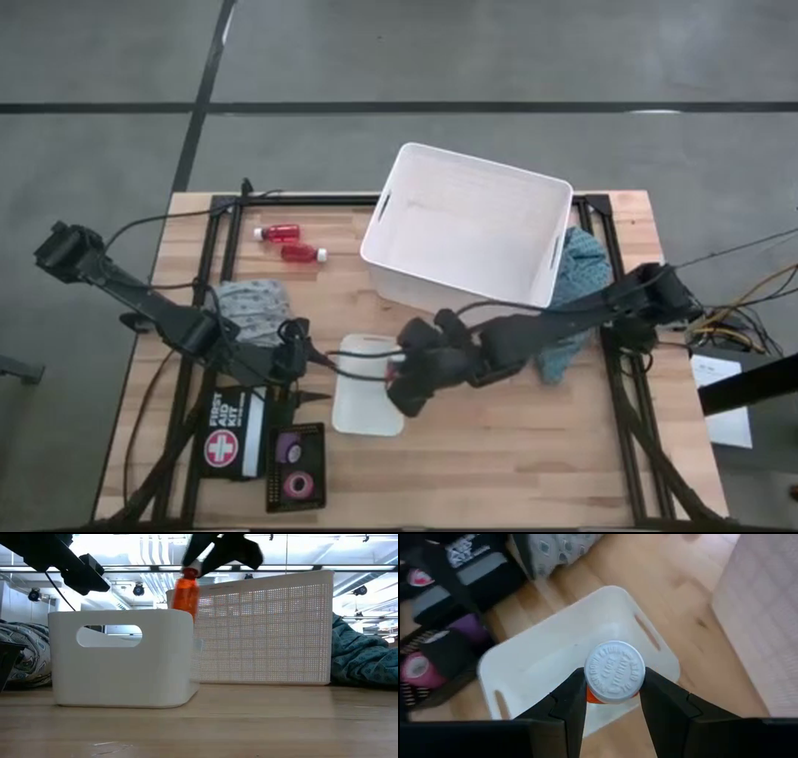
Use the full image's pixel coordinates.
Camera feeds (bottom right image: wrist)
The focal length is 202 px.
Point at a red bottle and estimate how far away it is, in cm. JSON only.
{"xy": [614, 674], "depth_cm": 9.5}
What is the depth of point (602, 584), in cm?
34.2
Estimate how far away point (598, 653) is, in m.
0.099
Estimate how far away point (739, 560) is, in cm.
20.4
